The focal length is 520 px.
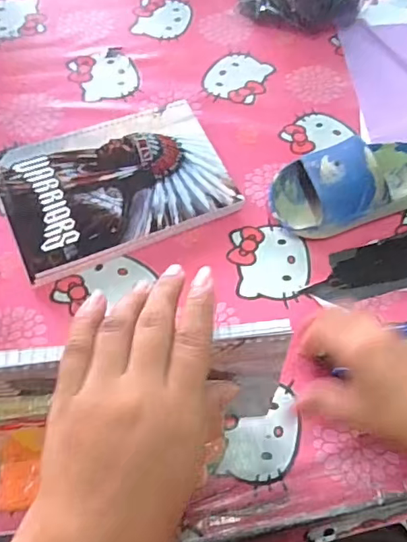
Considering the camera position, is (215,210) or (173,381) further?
(215,210)

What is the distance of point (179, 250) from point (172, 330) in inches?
8.76

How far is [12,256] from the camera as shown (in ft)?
1.570

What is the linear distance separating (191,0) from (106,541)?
0.648m

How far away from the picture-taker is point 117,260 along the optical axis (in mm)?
478

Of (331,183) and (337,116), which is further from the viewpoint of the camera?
(337,116)

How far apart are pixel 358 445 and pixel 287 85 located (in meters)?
0.403

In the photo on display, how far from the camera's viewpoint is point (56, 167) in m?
0.509

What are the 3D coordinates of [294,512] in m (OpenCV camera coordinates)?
(0.067, 0.175, 0.373)

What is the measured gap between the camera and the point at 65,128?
1.824 feet

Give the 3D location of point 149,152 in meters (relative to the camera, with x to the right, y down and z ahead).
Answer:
(-0.053, -0.118, 0.518)

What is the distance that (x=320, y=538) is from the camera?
41.5 centimetres

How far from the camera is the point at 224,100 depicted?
0.580 meters

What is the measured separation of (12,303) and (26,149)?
0.162 metres

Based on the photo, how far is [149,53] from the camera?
2.029 ft

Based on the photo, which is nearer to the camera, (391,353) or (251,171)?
(391,353)

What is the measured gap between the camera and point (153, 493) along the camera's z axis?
9.07 inches

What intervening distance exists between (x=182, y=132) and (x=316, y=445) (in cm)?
32.9

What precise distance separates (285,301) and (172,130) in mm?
216

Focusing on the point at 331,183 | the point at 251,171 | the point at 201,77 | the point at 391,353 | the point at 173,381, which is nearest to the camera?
the point at 173,381

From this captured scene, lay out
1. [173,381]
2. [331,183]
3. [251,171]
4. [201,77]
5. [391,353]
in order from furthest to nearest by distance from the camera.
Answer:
[201,77]
[251,171]
[331,183]
[391,353]
[173,381]

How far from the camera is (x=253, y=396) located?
1.271 ft

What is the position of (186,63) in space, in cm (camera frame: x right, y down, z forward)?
(-1.9, -24.4, 61.1)
